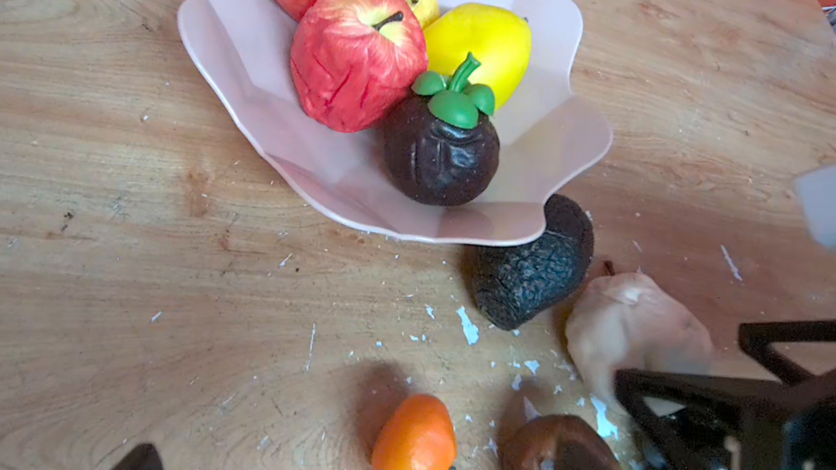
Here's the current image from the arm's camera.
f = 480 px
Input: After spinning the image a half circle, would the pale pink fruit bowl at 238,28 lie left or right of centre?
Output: Right
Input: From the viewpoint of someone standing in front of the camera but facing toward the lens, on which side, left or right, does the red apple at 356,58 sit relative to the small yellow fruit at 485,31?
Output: Right
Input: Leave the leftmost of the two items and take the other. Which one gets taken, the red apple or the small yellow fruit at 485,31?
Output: The small yellow fruit
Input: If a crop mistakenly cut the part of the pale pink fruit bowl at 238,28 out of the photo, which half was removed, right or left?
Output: Left
